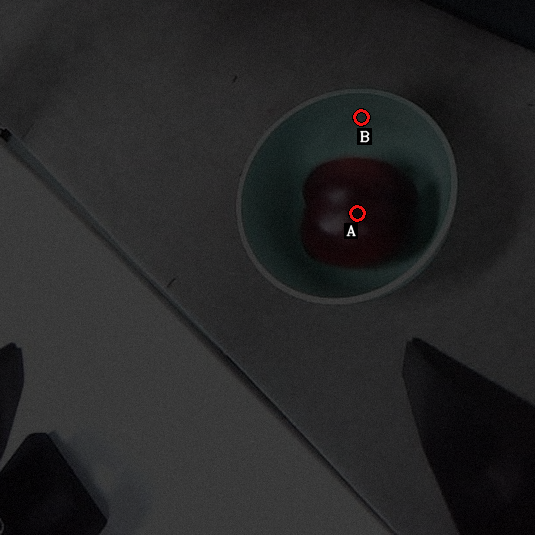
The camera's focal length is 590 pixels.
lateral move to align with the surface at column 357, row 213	74 mm right.
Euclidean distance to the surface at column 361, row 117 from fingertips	252 mm.
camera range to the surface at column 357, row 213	308 mm.
